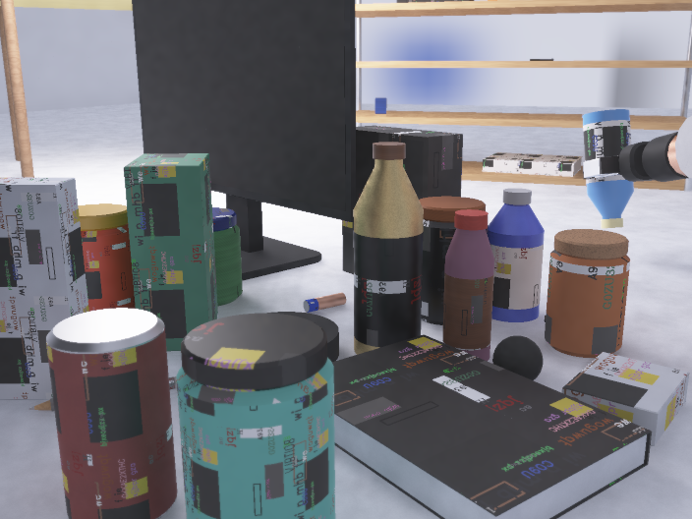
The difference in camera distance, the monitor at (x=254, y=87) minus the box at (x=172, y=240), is 25.9 centimeters.
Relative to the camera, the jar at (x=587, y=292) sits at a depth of 65.5 centimeters.
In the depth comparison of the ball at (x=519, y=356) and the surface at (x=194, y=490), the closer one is the surface at (x=194, y=490).
